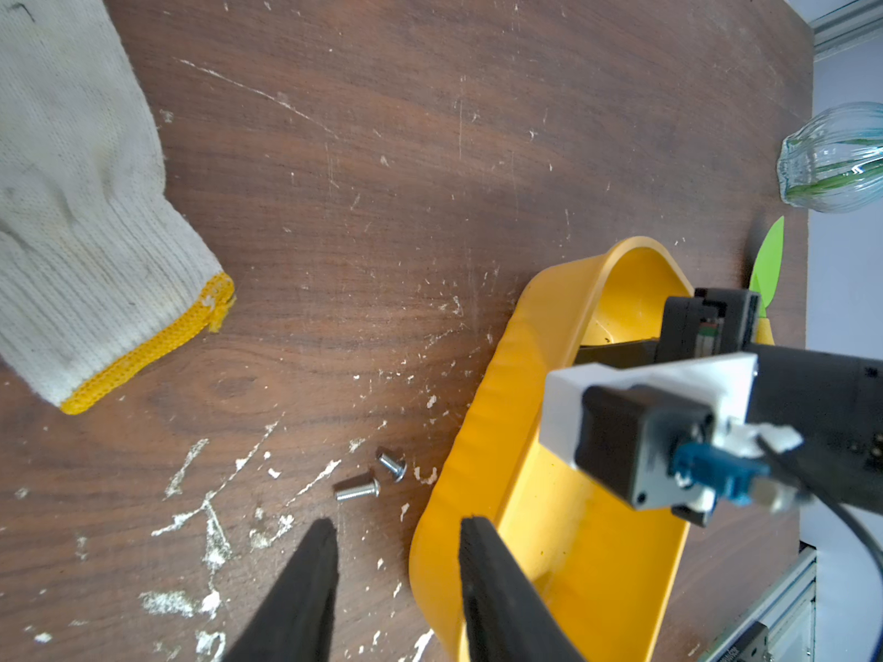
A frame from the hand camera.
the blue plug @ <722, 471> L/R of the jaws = right
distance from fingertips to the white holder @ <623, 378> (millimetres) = 85
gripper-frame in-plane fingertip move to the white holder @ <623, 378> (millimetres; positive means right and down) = 74, -20
